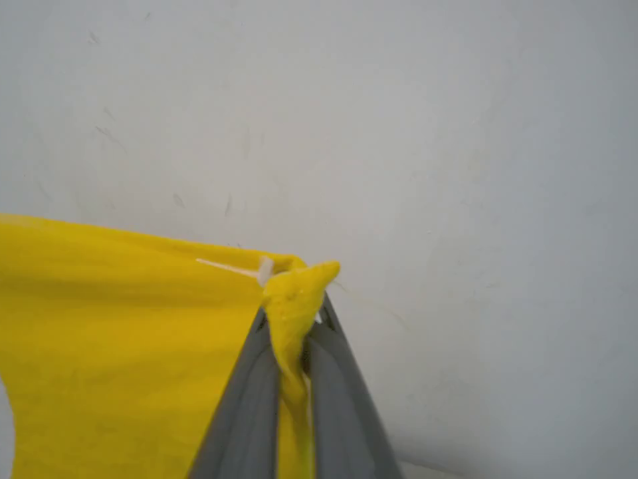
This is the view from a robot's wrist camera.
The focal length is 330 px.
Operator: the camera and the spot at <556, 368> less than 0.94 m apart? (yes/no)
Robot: yes
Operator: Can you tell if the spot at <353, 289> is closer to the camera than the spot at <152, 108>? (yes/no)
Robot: no
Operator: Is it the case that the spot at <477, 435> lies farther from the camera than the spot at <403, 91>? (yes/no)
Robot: yes
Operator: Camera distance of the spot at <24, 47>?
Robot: 0.311 m
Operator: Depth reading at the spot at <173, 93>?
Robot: 0.317 m
